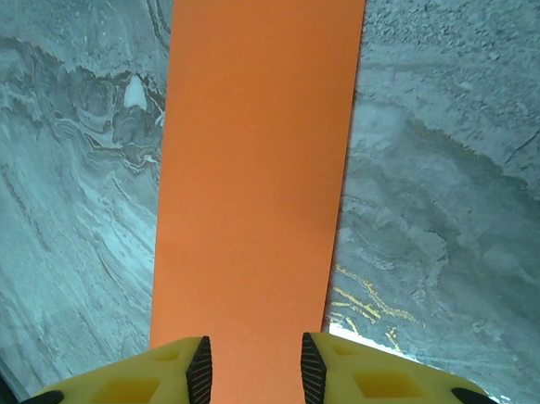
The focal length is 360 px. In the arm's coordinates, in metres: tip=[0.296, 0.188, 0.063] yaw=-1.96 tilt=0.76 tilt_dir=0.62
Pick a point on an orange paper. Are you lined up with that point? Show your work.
Orange paper: pixel (263, 63)
Going straight down, the gripper lands at: (343, 302)
Offset right in the image ≈ -0.033 m
Offset up in the image ≈ 0.093 m
Image right, in the arm's axes = (cos(yaw), sin(yaw)) = (cos(-1.96), sin(-1.96)) = (-0.379, -0.925)
Image up, in the arm's axes = (-sin(yaw), cos(yaw)) = (0.925, -0.379)
Move = offset right * image right + offset up * image up = -0.033 * (-0.379, -0.925) + 0.093 * (0.925, -0.379) = (0.099, -0.005) m
Goal = tip + move = (0.296, 0.188) + (0.099, -0.005) = (0.395, 0.183) m
Length of the move = sqrt(0.099^2 + (-0.005)^2) = 0.099 m
Lined up (within 0.02 m)? 0.099 >= 0.02, so no
